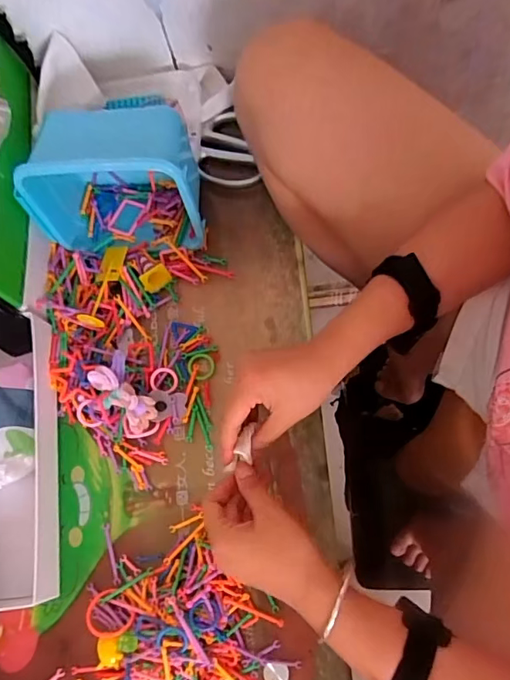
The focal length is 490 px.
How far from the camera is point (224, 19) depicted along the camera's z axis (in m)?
0.605

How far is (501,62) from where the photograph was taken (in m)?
0.661

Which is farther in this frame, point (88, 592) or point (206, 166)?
point (206, 166)

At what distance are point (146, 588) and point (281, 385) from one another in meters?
0.261

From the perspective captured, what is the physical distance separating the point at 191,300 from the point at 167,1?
303 mm

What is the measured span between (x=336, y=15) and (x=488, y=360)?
0.419m

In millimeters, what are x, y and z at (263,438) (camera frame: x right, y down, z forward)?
(8, 86, 413)

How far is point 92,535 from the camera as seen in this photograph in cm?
50.9

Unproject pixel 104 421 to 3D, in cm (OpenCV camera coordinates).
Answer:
(-16.2, 9.1, 53.5)

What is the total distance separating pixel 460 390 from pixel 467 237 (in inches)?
6.64

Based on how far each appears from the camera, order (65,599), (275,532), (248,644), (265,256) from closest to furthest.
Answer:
1. (275,532)
2. (248,644)
3. (65,599)
4. (265,256)

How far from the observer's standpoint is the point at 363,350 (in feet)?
1.357

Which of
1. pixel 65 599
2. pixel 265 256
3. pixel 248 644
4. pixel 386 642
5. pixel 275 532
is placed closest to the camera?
pixel 386 642

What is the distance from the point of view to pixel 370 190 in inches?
18.60

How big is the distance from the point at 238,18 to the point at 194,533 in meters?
0.562

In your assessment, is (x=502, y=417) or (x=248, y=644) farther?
(x=248, y=644)

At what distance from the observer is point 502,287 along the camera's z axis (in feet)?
1.440

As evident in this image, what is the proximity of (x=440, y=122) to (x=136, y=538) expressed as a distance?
0.500 m

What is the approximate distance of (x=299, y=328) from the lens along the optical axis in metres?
0.553

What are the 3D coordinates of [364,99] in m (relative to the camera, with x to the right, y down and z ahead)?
(0.098, -0.206, 0.464)

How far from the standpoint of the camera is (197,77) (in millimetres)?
644

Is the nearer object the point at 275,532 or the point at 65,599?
the point at 275,532

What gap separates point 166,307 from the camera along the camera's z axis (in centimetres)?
58.1
